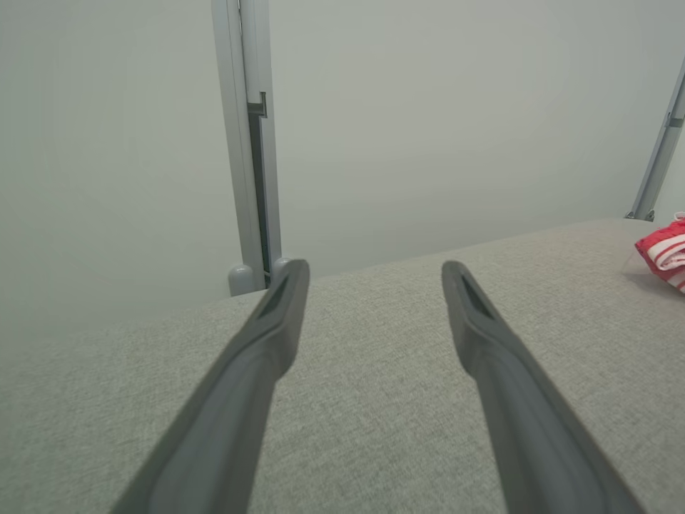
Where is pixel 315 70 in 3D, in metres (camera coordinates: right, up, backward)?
(-0.039, 0.269, -0.501)

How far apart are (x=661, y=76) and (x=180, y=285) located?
110.3 cm

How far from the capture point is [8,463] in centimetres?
17.2

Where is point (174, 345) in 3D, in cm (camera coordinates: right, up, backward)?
(-11.0, -5.8, -24.6)

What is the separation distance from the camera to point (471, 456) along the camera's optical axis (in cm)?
15.7

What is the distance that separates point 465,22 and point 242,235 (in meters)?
0.50

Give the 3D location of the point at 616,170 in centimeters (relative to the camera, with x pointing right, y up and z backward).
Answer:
(69.6, 22.0, -80.3)

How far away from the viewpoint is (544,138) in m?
0.70

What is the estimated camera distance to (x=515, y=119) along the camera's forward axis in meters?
0.66

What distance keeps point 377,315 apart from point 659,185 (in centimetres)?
91.0

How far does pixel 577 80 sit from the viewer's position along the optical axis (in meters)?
0.66

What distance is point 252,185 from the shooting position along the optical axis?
54.8cm

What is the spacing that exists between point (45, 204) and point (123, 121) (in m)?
0.14

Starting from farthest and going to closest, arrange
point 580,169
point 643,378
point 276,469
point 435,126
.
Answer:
point 580,169 → point 435,126 → point 643,378 → point 276,469

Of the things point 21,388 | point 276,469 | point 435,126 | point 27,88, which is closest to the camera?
point 276,469

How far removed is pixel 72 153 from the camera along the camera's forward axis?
449mm

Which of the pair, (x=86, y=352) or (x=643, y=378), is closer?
(x=643, y=378)

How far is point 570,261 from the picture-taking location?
1.061 feet

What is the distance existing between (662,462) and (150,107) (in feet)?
1.88

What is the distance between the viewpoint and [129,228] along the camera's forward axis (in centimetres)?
50.7

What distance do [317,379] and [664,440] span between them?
18.4 centimetres

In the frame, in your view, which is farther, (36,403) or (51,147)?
(51,147)

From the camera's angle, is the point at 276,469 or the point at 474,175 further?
the point at 474,175
